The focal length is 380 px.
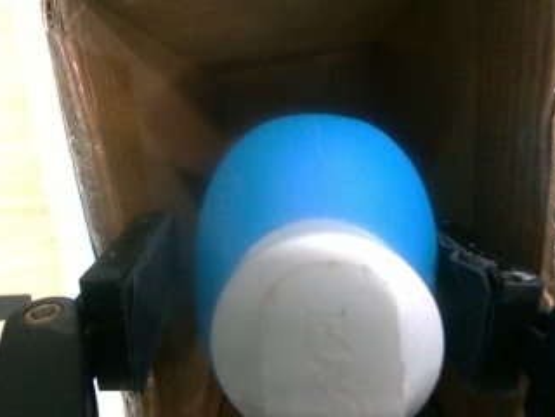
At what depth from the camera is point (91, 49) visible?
8.1 centimetres

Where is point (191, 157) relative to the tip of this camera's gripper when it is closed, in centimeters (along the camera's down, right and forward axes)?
(-2.8, -3.8, 4.1)

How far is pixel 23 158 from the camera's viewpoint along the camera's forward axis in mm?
262

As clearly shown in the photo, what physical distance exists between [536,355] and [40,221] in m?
0.303

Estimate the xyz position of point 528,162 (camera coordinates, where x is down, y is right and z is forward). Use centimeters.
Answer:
(-1.0, 5.2, 8.2)

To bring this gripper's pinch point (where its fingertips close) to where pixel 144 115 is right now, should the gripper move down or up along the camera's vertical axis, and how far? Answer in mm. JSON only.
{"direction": "up", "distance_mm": 34}

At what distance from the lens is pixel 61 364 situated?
53 mm

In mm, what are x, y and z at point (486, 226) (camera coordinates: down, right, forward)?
(4, 46, 85)

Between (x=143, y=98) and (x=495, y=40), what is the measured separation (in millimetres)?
93

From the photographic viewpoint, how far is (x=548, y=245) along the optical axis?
7.8 cm

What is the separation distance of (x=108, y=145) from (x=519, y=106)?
0.091m

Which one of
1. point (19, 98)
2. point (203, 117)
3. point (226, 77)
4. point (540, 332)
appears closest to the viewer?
point (540, 332)

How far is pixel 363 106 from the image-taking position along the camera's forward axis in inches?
8.96

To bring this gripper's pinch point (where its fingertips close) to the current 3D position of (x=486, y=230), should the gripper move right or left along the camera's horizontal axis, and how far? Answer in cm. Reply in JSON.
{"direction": "right", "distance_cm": 4.3}

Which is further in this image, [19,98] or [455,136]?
[19,98]

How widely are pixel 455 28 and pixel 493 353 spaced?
88 millimetres

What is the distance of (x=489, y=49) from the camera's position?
93mm

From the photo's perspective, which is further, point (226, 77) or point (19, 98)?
point (19, 98)

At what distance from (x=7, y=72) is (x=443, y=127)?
283 mm

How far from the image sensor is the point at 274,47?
0.177m

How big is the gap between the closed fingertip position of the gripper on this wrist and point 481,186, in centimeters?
5.2

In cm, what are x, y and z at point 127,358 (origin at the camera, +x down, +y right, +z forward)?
(2.7, -2.7, 6.6)

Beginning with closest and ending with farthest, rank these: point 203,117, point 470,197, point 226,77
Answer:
point 470,197 → point 203,117 → point 226,77

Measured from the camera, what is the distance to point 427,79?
0.441ft

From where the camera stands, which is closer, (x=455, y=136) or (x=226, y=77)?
(x=455, y=136)

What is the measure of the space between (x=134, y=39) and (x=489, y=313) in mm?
109

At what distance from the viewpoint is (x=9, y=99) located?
25.4 cm
